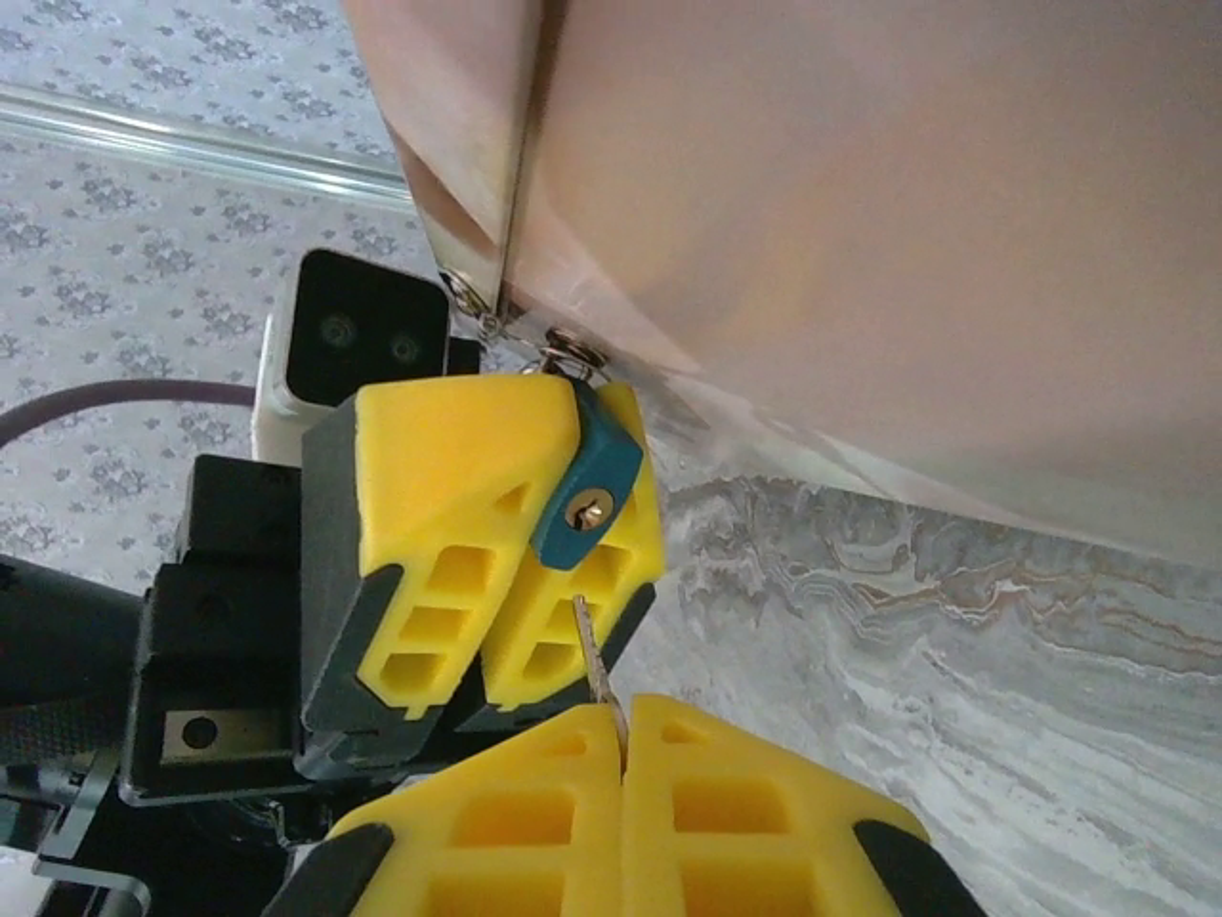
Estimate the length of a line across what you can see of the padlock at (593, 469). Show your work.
Physical size ~ 2.8 cm
Opposite edges: (569, 569), (608, 409)
Size in pixels = sqrt((608 - 569)**2 + (569 - 409)**2) = 165 px
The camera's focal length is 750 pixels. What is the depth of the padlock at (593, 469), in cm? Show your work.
Distance = focal length * physical size / size in pixels = 750 * 2.8 / 165 = 12.7 cm
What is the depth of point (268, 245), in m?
0.79
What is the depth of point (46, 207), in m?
0.73
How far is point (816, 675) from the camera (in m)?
0.28
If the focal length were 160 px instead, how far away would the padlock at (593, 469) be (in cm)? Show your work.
Distance = focal length * physical size / size in pixels = 160 * 2.8 / 165 = 2.7 cm
